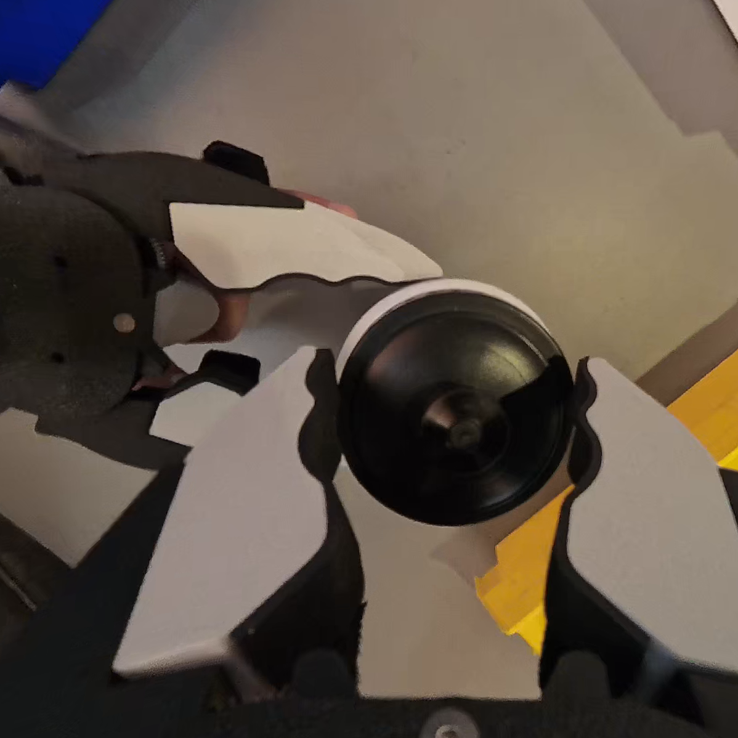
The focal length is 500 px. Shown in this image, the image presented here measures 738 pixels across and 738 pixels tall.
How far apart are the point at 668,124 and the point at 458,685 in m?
0.431

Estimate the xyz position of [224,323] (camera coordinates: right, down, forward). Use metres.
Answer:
(-0.056, -0.018, 0.223)

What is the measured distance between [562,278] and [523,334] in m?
0.218

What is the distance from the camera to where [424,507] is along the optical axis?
0.134 m

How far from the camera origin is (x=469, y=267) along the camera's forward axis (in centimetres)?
31.9

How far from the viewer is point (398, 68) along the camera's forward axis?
304 millimetres

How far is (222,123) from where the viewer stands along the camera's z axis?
0.320 metres

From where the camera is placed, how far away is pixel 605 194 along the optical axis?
0.990 feet

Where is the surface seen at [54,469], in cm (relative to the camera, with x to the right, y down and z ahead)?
(-19.9, 6.8, 36.9)

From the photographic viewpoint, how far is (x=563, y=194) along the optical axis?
1.000 feet

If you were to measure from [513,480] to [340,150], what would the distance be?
0.251m

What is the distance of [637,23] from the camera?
0.284 metres

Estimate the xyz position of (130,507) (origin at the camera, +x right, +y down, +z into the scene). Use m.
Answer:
(-0.036, 0.022, 0.087)

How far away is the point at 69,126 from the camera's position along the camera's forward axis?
0.329 meters

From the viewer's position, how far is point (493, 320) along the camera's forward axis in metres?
0.122
